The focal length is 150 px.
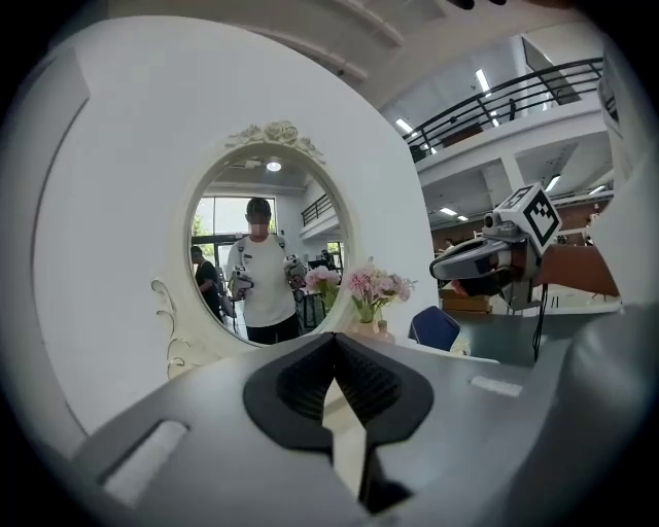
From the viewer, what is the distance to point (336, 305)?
0.486 m

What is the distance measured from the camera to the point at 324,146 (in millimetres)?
461

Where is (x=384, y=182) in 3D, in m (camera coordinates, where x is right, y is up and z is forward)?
(0.254, 0.375, 0.662)

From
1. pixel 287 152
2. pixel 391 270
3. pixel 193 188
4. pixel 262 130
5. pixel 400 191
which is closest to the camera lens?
pixel 193 188

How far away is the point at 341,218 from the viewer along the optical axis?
498 millimetres

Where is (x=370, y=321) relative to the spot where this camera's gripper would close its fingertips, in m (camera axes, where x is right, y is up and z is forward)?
(0.103, -0.114, 0.304)

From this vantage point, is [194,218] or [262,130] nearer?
[194,218]

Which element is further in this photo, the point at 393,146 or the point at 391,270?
the point at 393,146

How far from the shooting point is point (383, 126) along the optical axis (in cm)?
76.1

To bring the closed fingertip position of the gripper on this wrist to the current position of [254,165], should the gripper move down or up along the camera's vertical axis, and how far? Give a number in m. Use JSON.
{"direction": "up", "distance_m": 0.321}

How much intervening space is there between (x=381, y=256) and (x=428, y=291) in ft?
1.808

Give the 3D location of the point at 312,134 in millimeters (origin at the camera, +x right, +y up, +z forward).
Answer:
(-61, 432, 435)

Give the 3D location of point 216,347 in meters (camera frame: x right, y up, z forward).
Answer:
(-0.244, -0.183, 0.264)

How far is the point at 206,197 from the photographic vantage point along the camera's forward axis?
11.63 inches

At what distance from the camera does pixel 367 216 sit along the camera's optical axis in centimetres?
56.1

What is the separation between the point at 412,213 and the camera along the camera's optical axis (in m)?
0.808

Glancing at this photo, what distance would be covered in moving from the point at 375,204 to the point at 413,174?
0.605 m

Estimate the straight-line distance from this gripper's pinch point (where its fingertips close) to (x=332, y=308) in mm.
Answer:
397

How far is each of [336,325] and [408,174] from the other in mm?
975

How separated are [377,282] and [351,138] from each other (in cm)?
61.0

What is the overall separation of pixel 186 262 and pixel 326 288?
16.93 inches

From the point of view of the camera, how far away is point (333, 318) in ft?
1.479

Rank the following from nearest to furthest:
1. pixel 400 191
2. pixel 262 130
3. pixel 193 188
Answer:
pixel 193 188 → pixel 262 130 → pixel 400 191

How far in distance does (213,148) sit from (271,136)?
6.24 inches

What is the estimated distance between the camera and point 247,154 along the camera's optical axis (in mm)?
339

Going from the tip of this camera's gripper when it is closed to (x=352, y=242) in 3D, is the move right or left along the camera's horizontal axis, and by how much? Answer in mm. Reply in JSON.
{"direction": "right", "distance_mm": 64}

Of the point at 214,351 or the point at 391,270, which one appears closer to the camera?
the point at 214,351
